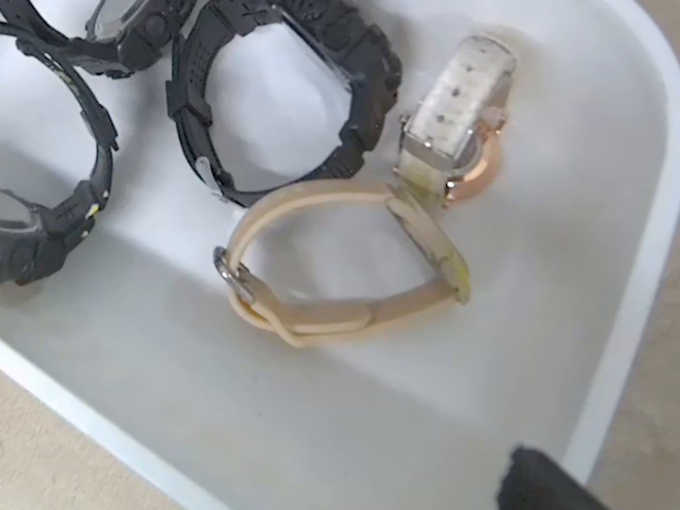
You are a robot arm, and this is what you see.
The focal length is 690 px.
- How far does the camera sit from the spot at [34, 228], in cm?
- 21.8 centimetres
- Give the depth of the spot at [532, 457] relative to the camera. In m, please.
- 0.108 metres
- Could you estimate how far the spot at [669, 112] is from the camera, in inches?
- 7.5 inches
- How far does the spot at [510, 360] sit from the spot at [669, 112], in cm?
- 8.5 centimetres
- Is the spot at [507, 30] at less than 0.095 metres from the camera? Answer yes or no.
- no
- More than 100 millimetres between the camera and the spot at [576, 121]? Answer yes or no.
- yes
